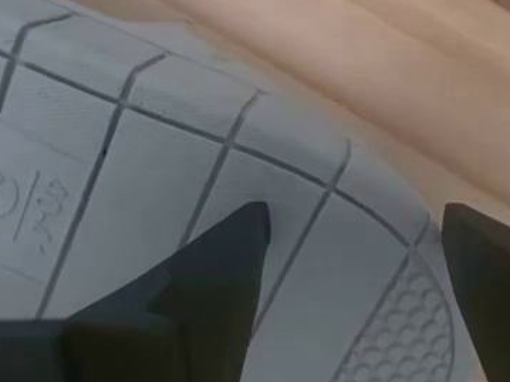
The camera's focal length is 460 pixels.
[INFO] sideways alignment to the light grey slide: Left: 6.3 centimeters.
[INFO] vertical error from the tool axis to the light grey slide, wrist view: Up: 2.1 centimeters.
